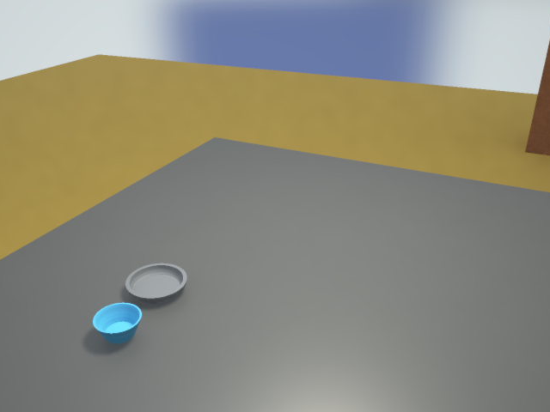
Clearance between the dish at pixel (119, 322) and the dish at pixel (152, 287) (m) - 0.027 m
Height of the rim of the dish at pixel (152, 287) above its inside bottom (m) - 0.012 m
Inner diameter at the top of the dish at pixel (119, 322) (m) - 0.052 m
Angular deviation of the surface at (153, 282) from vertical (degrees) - 90°
